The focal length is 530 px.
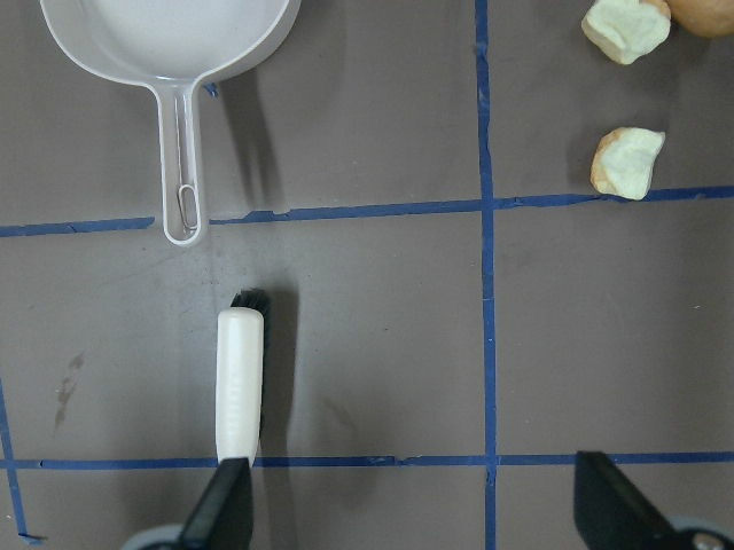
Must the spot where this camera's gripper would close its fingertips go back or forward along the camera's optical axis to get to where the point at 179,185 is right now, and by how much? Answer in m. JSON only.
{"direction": "forward", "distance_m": 0.255}

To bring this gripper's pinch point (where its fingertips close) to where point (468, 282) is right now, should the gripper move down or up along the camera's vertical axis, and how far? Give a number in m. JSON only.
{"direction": "up", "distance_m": 0.051}

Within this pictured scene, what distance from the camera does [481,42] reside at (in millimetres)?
443

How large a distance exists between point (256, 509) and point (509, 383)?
0.912 feet

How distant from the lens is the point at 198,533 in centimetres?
11.1

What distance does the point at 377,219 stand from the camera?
47.3 cm

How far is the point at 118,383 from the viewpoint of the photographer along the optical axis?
520 millimetres

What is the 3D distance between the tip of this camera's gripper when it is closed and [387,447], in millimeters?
362

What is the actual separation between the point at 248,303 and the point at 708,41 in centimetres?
44.6

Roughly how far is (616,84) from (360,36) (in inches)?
8.50

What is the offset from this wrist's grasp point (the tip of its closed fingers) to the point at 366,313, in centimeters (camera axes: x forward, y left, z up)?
(32.8, 1.5, 2.3)

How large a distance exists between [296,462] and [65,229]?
0.310 meters

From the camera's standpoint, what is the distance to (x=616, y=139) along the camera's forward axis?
1.384ft

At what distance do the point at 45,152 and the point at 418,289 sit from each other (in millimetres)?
365

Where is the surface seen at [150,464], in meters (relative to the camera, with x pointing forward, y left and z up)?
(0.531, 0.218, -0.189)

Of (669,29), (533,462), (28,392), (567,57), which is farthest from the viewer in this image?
(28,392)

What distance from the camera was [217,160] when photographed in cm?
47.7

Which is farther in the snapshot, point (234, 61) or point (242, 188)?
point (242, 188)

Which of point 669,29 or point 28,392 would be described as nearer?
point 669,29

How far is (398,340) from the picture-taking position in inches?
19.27

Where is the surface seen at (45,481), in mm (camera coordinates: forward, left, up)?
(545, 333, -213)

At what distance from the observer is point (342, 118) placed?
0.462 meters

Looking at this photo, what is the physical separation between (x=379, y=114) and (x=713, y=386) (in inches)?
15.02

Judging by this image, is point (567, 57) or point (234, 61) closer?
point (234, 61)

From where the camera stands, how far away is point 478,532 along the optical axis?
1.682 ft

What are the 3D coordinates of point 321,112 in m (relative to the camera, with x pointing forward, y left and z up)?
(0.463, 0.041, 0.141)

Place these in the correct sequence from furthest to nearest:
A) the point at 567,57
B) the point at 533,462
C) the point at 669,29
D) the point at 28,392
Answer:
the point at 28,392 → the point at 533,462 → the point at 567,57 → the point at 669,29
